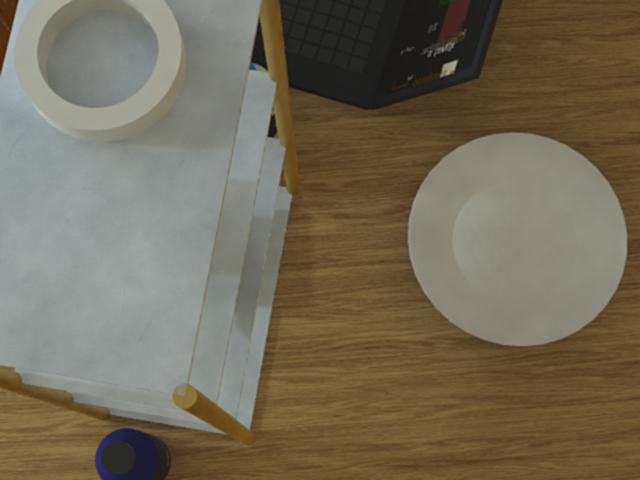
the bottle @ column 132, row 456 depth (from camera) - 104.8 centimetres.
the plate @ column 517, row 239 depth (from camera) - 123.7 centimetres.
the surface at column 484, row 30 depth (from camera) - 109.5 centimetres.
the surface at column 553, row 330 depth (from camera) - 119.9 centimetres.
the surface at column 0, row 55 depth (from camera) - 116.4 centimetres.
